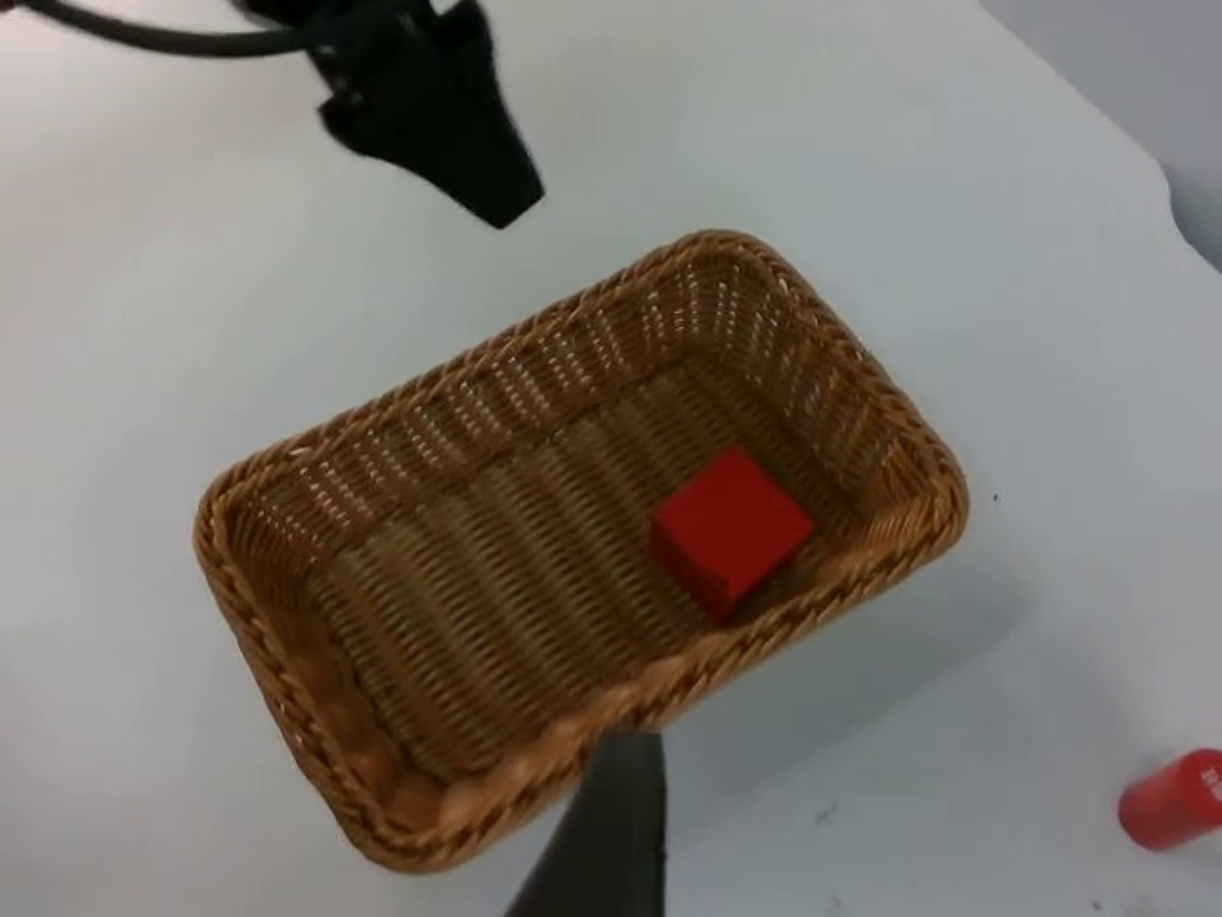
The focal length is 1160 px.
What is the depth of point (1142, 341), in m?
0.612
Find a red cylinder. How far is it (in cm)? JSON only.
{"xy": [1175, 799], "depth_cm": 45.0}
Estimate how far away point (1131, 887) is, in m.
0.486
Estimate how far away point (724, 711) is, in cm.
51.9
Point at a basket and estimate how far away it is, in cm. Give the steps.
Pixel: (575, 318)
Edge pixels: (271, 714), (854, 338)
Size in the image = sqrt((854 - 271)^2 + (714 - 338)^2) = 694 px
Actual size ≈ 29.9 cm
Distance from the camera = focal length * actual size / size in the image = 1160 * 29.9 / 694 = 50.0 cm
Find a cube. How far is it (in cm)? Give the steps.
Pixel: (730, 530)
Edge pixels: (678, 576), (776, 482)
Size in the image = sqrt((776 - 678)^2 + (576 - 482)^2) = 136 px
Actual size ≈ 5.9 cm
Distance from the camera = focal length * actual size / size in the image = 1160 * 5.9 / 136 = 50.3 cm
